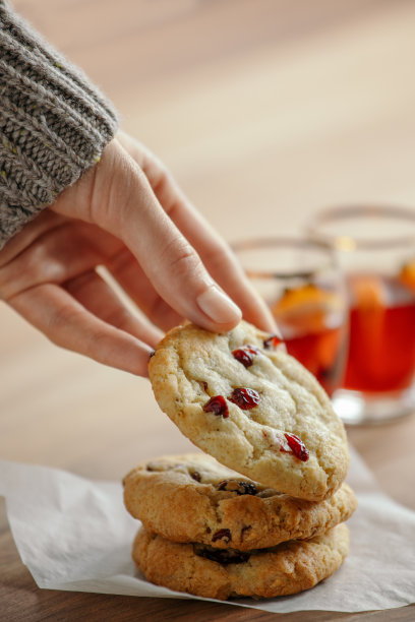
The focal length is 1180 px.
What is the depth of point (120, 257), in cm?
56.4
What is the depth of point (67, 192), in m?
0.497
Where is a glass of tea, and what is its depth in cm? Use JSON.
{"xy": [302, 300], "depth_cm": 56.2}
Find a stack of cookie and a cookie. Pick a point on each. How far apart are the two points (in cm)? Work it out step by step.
Stack of cookie: pixel (248, 475), depth ≈ 42.6 cm
Cookie: pixel (224, 504), depth ≈ 44.3 cm
Offset in the image plane ≈ 1.6 cm
Depth offset = 44.3 - 42.6 = 1.7 cm
Distance = √(offset in the image plane² + depth offset²) = √(1.6² + 1.7²) = 2.3 cm
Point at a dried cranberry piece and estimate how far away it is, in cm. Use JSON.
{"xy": [221, 554], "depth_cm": 45.0}
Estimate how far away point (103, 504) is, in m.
0.508
